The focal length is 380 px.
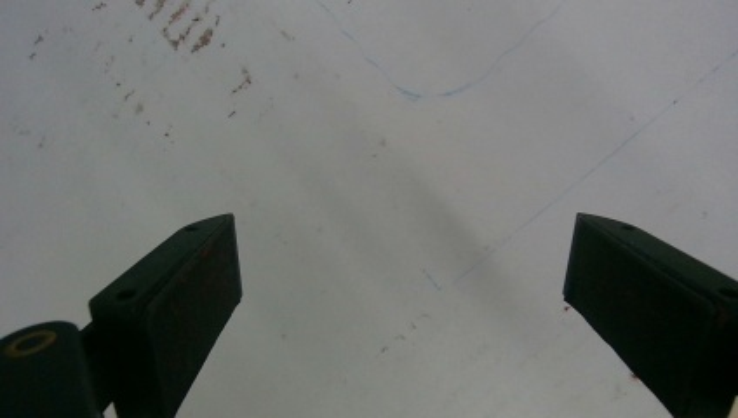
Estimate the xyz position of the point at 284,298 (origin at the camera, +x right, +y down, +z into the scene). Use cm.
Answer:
(-4.6, 5.0, 21.0)

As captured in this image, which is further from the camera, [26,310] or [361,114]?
[26,310]

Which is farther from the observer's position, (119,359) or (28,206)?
(28,206)

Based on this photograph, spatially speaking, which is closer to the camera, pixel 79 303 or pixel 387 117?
pixel 387 117

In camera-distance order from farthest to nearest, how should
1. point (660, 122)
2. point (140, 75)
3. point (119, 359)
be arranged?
point (140, 75)
point (660, 122)
point (119, 359)

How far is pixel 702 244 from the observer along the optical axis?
0.581 ft

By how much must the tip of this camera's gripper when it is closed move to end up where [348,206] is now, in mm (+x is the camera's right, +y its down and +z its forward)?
(-19, -8, 90)

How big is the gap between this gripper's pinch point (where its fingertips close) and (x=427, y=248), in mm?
88

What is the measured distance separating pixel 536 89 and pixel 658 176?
7.1 cm

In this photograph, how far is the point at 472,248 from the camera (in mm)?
193

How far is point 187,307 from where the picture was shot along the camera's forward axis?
0.235 ft

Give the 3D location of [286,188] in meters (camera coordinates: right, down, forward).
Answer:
(-0.045, -0.011, 0.207)

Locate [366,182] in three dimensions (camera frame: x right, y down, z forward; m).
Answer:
(-0.001, -0.014, 0.200)

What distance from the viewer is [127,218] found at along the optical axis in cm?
22.1

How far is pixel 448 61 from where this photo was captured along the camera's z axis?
192 mm

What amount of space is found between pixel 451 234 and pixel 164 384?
15.3 centimetres

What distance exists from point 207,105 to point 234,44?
3.6cm

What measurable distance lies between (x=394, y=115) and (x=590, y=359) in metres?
0.157

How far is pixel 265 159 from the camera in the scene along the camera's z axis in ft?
0.681

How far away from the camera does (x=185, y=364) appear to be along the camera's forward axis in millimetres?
71

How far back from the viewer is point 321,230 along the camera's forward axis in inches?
8.07

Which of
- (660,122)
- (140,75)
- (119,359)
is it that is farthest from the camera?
(140,75)

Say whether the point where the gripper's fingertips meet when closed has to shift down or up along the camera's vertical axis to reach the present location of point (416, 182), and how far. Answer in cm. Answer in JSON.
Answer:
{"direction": "up", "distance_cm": 2.0}

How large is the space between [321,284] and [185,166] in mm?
102

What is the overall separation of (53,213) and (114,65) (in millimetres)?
97

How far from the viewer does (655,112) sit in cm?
17.8

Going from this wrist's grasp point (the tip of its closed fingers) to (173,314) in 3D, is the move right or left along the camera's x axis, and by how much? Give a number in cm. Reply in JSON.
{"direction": "left", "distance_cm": 4.3}
